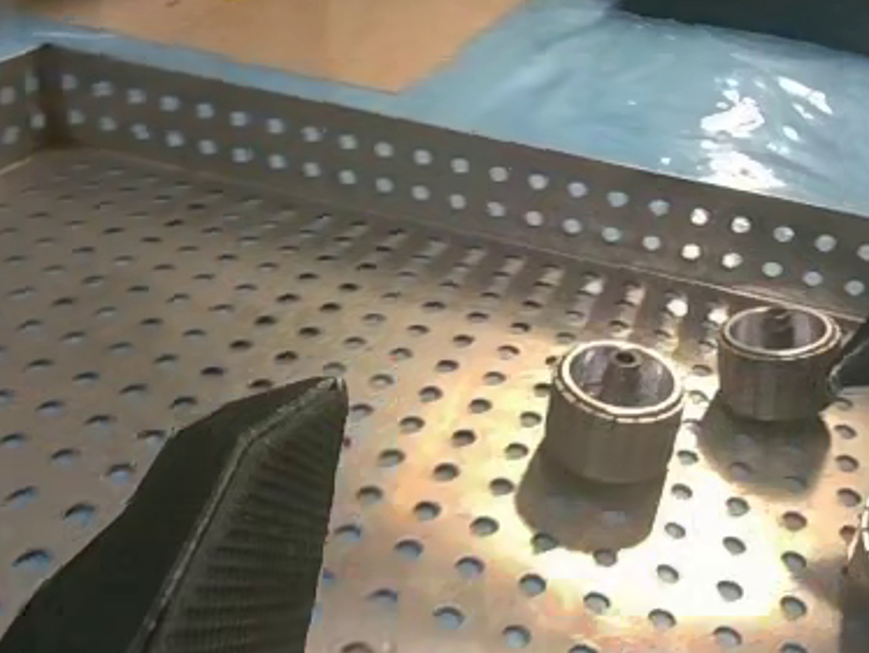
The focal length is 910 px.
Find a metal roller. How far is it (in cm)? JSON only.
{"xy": [616, 410], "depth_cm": 22.5}
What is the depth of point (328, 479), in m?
0.096
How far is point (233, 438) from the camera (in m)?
0.080
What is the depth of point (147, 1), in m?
0.526
